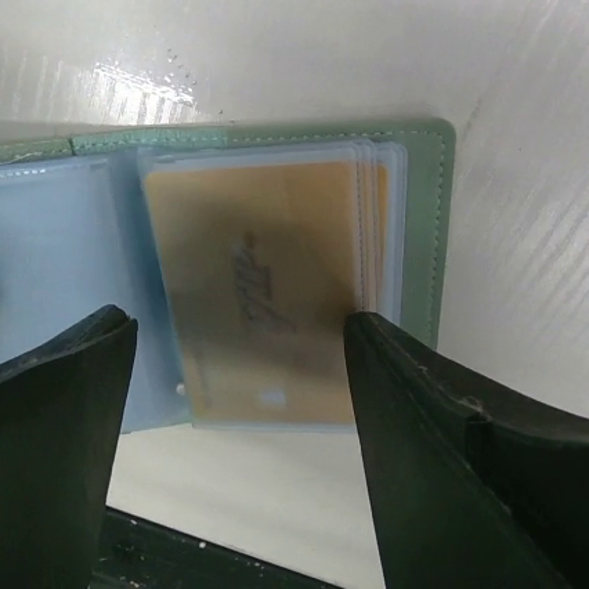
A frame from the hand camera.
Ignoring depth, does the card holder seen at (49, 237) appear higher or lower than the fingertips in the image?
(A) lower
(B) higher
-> B
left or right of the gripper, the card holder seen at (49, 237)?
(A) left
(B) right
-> A
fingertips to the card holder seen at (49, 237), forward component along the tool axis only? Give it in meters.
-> 0.021 m.
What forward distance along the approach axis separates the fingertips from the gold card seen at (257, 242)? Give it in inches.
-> 0.5 in.
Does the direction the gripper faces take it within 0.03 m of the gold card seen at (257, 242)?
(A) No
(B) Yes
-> B
